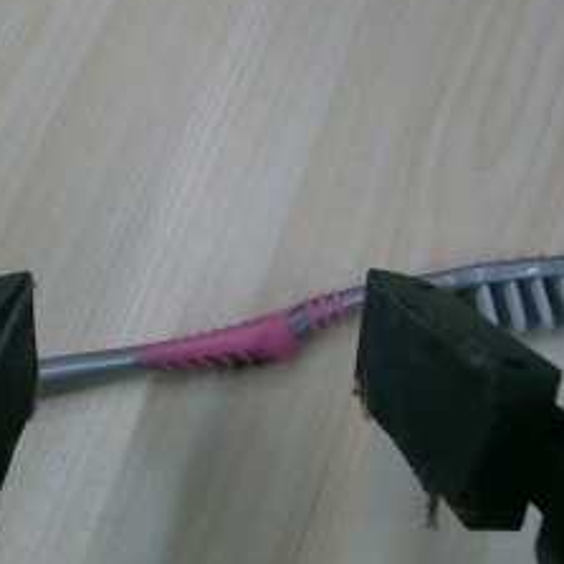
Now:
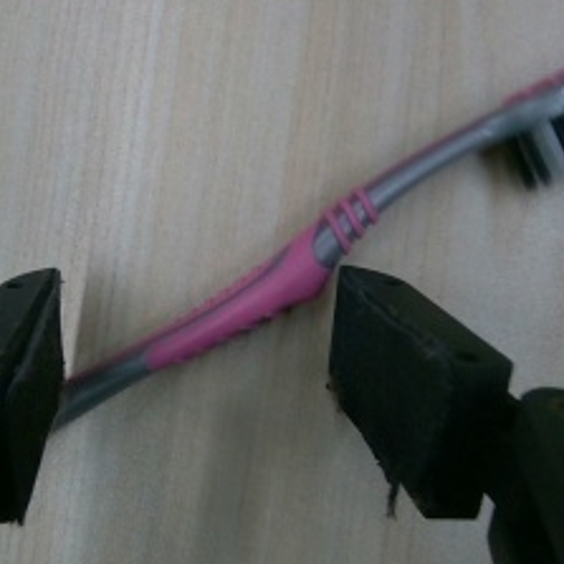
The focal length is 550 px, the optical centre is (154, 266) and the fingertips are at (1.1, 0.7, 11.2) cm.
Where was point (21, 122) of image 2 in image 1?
[94, 186]
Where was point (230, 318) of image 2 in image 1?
[216, 343]
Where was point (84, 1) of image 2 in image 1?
[159, 116]
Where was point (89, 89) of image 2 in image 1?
[147, 175]
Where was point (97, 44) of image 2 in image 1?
[160, 146]
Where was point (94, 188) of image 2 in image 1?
[133, 241]
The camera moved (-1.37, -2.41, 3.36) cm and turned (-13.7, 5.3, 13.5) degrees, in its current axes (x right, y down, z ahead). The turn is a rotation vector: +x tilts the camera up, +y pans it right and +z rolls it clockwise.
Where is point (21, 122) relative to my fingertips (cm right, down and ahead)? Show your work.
In image 1: (94, 186)
Lens distortion: small
Corrected for the turn = (94, 186) rotated by (13.7, -5.3, -13.5) degrees = (2, 67)
Parallax in y = 67 − 122 = -55 px
Pixels from centre = 67 − 266 = -199 px
Depth = (focal length × move down − pixels from centre × move ahead) ÷ parallax = (550 × (-2.41) − (-199) × 3.36) ÷ (-55) = (-1325.5 − (-668.64)) ÷ (-55) = -656.86 ÷ (-55) = 11.9 cm
Right of the camera = (x − centre x) × depth ÷ focal length = (21 − 154) × 11.9 ÷ 550 = -2.9 cm
Down from the camera = (y − centre y) × depth ÷ focal length = (122 − 266) × 11.9 ÷ 550 = -3.1 cm
From the fingertips = (right, down, depth) − fingertips = (-2.9, -3.1, 11.9) − (1.1, 0.7, 11.2) = (-4.0, -3.8, 0.7) cm
Between the fingers? no
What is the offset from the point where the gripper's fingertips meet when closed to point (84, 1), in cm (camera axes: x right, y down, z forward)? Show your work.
In image 1: (159, 116)
Lens distortion: small
Corrected for the turn = (159, 116) rotated by (13.7, -5.3, -13.5) degrees = (50, -29)
Parallax in x = 50 − 84 = -34 px
Pixels from centre = 50 − 154 = -104 px
Depth = (focal length × move right − pixels from centre × move ahead) ÷ parallax = (550 × (-1.37) − (-104) × 3.36) ÷ (-34) = (-753.5 − (-349.44)) ÷ (-34) = -404.06 ÷ (-34) = 11.9 cm
Right of the camera = (x − centre x) × depth ÷ focal length = (84 − 154) × 11.9 ÷ 550 = -1.5 cm
Down from the camera = (y − centre y) × depth ÷ focal length = (1 − 266) × 11.9 ÷ 550 = -5.7 cm
From the fingertips = (right, down, depth) − fingertips = (-1.5, -5.7, 11.9) − (1.1, 0.7, 11.2) = (-2.6, -6.4, 0.7) cm
Between the fingers? no
